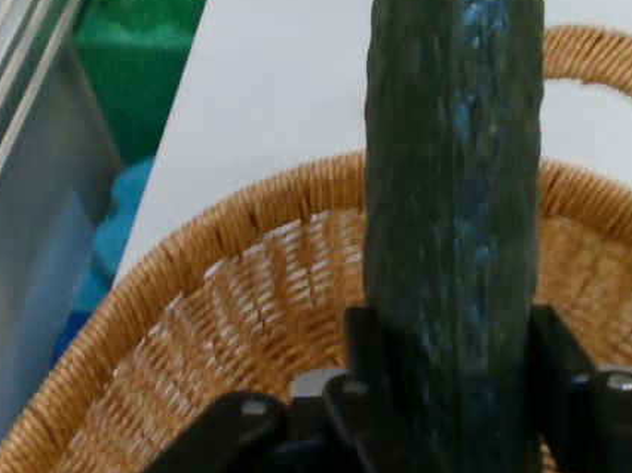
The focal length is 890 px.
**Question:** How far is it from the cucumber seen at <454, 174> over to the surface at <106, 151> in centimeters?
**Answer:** about 78.5cm

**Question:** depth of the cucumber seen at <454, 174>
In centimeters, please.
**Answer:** about 15.3cm

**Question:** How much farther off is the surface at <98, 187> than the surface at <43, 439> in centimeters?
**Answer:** about 59.5cm

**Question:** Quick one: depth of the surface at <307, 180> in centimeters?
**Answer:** about 34.4cm

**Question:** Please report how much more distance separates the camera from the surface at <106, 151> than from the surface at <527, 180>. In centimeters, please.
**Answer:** about 74.0cm

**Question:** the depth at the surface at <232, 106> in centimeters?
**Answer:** about 49.6cm

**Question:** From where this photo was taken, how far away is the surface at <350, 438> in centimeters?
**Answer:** about 12.1cm

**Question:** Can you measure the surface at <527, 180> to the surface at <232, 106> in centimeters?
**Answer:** about 35.5cm

